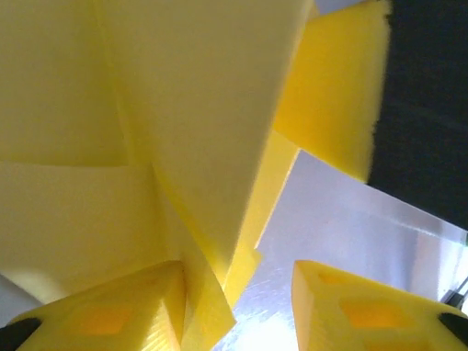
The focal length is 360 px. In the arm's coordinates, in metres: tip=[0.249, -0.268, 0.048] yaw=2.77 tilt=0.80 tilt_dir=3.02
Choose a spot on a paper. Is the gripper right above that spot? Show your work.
Paper: pixel (205, 311)
Spot straight below the gripper: (219, 267)
Offset right in the image: about -0.009 m
Offset up in the image: about -0.007 m
Image right, in the arm's axes = (cos(yaw), sin(yaw)) = (cos(2.77), sin(2.77)) = (-0.932, 0.363)
Image up, in the arm's axes = (-sin(yaw), cos(yaw)) = (-0.363, -0.932)
Move = offset right * image right + offset up * image up = -0.009 * (-0.932, 0.363) + (-0.007) * (-0.363, -0.932) = (0.011, 0.003) m
Target = tip + move = (0.249, -0.268) + (0.011, 0.003) = (0.260, -0.265) m
Distance to move = sqrt(0.011^2 + 0.003^2) = 0.011 m
Lined up (within 0.02 m)? 0.011 < 0.02, so yes
